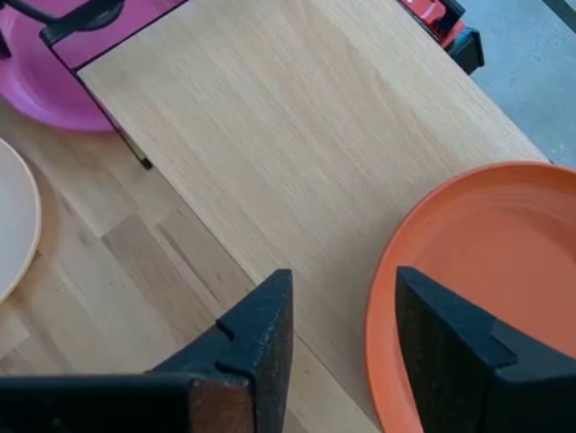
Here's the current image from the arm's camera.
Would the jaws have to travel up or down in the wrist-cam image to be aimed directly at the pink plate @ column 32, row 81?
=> up
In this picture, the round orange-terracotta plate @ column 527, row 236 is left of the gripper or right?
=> right
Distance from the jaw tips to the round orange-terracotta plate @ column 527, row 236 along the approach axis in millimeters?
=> 132
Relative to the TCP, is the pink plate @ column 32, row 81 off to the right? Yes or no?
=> no
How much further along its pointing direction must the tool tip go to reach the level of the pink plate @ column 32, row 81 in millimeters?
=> 308
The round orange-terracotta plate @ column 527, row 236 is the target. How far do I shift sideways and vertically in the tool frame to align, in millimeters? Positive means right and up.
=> [118, -44]
